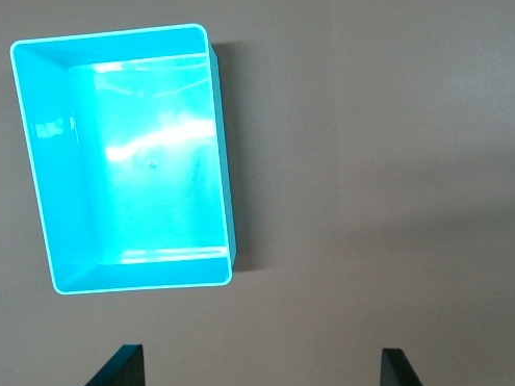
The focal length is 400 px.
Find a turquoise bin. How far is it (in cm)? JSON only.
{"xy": [122, 109], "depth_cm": 58.4}
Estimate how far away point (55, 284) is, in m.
0.531
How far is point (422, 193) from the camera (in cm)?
59.3
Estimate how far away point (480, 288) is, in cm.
61.6
